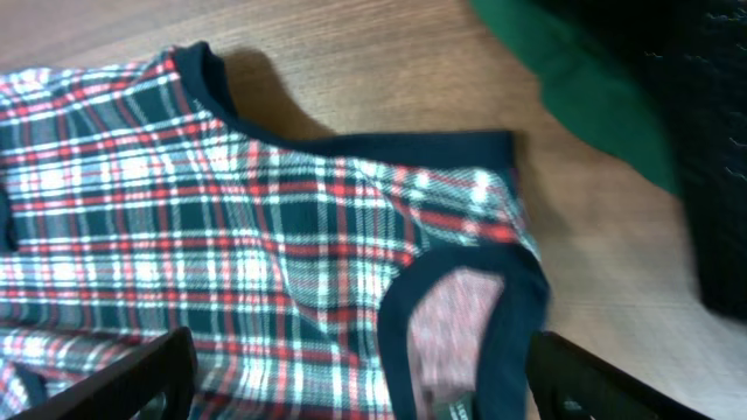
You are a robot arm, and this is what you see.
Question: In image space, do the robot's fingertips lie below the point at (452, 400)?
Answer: No.

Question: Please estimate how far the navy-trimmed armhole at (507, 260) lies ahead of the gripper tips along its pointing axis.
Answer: Something like 7.6 centimeters.

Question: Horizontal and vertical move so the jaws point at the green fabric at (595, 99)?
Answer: 9.8 centimeters right and 4.7 centimeters up in the gripper frame.

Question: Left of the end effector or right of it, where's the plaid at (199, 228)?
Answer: Pretty sure it's left.

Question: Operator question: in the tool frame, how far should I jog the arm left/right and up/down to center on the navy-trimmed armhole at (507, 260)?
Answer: To center the navy-trimmed armhole at (507, 260) on the tool axis, the gripper moves 6.2 centimeters right and 2.2 centimeters down.

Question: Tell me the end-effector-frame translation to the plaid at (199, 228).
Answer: In the end effector's own frame, reaching the plaid at (199, 228) takes a move of 11.3 centimeters left, 4.3 centimeters down and 14.7 centimeters forward.

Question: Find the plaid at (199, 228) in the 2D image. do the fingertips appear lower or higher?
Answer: In the 2D image, the fingertips appear lower than the plaid at (199, 228).

